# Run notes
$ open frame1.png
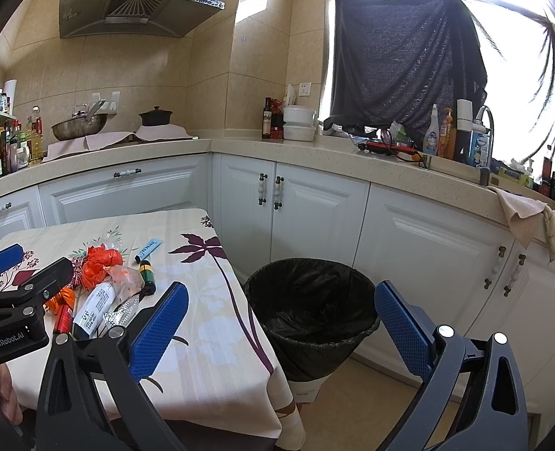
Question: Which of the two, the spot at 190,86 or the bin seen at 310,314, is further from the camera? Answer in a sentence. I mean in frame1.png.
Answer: That's the spot at 190,86.

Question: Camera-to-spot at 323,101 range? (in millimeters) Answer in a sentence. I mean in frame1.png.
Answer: That's 1186 millimetres.

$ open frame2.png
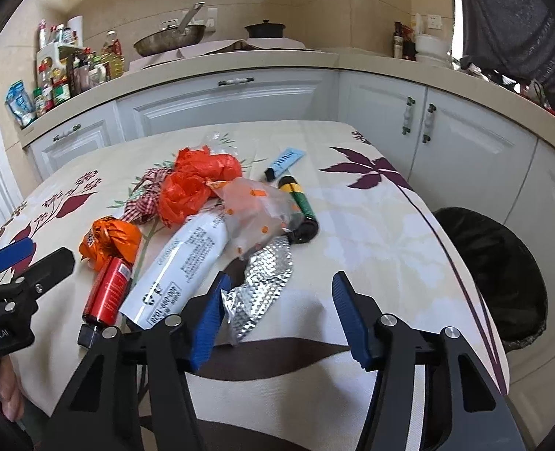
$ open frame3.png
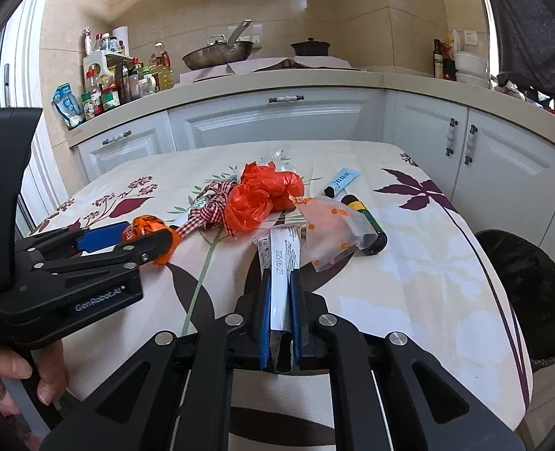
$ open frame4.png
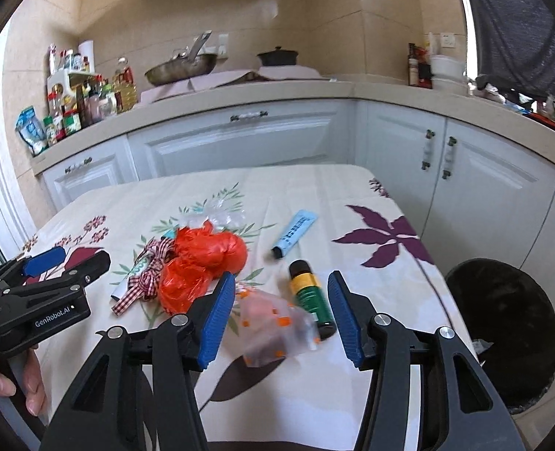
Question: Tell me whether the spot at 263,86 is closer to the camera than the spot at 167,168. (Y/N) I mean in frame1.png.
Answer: N

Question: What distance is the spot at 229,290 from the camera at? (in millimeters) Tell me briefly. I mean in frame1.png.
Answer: Roughly 319 millimetres from the viewpoint.

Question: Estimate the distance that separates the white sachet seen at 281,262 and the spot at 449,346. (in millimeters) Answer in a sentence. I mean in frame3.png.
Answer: That's roughly 125 millimetres.

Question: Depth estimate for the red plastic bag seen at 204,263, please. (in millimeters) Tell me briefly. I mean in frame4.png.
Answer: Around 178 millimetres.

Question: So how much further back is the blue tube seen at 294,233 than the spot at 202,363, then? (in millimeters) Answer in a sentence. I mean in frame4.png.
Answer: I'd say 173 millimetres.

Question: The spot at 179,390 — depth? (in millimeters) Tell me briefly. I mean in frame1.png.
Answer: 164 millimetres, roughly.

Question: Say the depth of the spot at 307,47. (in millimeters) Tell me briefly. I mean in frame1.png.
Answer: 1087 millimetres.

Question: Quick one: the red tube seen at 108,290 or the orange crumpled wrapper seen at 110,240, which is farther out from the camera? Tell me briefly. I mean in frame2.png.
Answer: The orange crumpled wrapper.

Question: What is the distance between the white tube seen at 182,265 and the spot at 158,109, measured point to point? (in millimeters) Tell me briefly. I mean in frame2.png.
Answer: ~679 millimetres

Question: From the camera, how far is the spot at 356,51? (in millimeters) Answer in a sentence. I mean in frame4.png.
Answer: Its depth is about 731 millimetres.

